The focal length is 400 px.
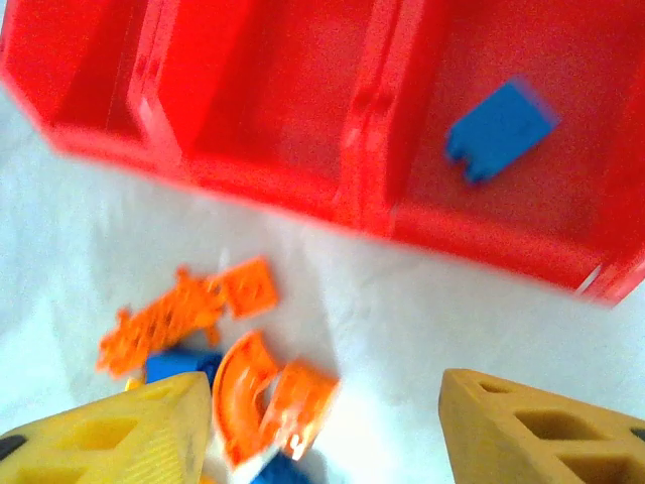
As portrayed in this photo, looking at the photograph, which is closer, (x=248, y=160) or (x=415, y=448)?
(x=415, y=448)

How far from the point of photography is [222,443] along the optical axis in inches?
10.82

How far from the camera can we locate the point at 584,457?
0.06m

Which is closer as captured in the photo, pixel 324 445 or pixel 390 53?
pixel 390 53

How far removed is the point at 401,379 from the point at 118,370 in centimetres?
19.9

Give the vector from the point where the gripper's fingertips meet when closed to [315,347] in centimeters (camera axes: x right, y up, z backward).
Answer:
(-0.3, -3.2, -16.1)

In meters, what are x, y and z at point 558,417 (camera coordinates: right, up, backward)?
(0.043, -0.031, -0.070)

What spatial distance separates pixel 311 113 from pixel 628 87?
0.558 feet

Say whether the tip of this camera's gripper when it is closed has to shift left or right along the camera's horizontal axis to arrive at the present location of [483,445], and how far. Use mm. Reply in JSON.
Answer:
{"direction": "right", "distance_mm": 28}

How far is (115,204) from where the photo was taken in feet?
1.02

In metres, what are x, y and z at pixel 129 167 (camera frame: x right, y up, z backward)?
(-0.127, 0.051, -0.266)

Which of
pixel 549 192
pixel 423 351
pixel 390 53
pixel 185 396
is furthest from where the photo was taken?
pixel 423 351

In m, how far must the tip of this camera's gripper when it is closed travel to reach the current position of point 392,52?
0.14

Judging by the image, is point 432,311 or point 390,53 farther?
point 432,311

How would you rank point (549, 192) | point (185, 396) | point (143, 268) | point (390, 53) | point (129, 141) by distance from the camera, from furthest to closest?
point (143, 268)
point (129, 141)
point (549, 192)
point (390, 53)
point (185, 396)

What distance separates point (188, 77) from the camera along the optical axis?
0.22m

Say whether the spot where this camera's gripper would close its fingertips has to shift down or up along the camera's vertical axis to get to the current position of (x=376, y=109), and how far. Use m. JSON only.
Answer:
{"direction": "up", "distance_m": 0.090}

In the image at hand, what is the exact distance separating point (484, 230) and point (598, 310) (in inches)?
3.30

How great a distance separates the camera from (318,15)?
10.01 inches

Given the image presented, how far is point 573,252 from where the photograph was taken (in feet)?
0.55

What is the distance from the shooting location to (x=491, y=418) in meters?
0.07

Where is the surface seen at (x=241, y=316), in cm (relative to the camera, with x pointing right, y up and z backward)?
(-5.0, -4.7, -25.8)

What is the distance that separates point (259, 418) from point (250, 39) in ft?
0.81

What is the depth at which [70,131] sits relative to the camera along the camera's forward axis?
0.27 meters

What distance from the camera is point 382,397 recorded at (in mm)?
239

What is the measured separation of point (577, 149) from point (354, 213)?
122 millimetres

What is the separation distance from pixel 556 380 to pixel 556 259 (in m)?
0.08
